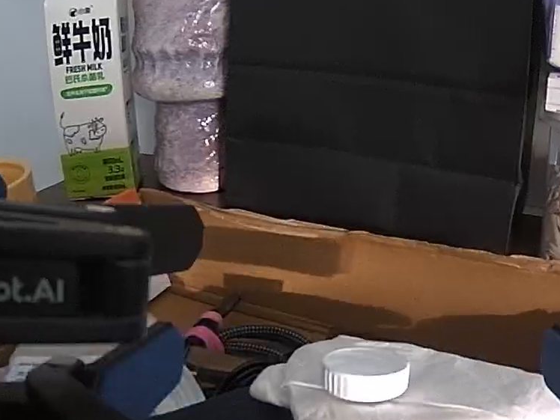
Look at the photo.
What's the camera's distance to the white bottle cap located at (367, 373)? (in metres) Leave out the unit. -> 0.180
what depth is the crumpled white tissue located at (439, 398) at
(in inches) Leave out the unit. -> 6.8
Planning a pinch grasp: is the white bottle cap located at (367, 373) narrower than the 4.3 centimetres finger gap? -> Yes
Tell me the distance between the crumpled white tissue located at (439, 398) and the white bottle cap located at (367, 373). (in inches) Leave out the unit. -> 1.0
